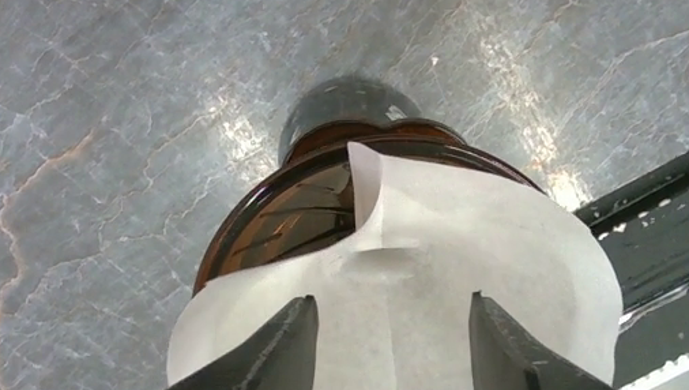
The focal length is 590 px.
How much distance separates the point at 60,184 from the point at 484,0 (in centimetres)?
26.4

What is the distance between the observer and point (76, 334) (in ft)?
1.253

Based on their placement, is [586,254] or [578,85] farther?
[578,85]

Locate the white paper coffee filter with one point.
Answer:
[454, 261]

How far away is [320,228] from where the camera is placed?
0.158 meters

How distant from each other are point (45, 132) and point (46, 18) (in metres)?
0.062

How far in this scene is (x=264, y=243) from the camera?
0.160 meters

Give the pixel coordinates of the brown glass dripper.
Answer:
(277, 213)

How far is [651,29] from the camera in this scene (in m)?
0.331

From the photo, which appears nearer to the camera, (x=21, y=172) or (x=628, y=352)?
(x=21, y=172)

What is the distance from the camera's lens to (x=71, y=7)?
0.331 m

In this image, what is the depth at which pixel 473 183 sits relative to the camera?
0.128 m

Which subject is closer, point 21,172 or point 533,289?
point 533,289

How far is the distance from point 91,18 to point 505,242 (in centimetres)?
27.9

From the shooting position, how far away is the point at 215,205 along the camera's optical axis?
1.182 ft

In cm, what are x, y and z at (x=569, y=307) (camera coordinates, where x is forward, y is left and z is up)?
(13.7, -5.5, -2.7)

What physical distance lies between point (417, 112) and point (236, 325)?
0.227m

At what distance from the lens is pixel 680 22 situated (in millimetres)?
330

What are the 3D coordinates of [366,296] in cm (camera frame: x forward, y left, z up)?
(16.7, -0.7, -2.9)
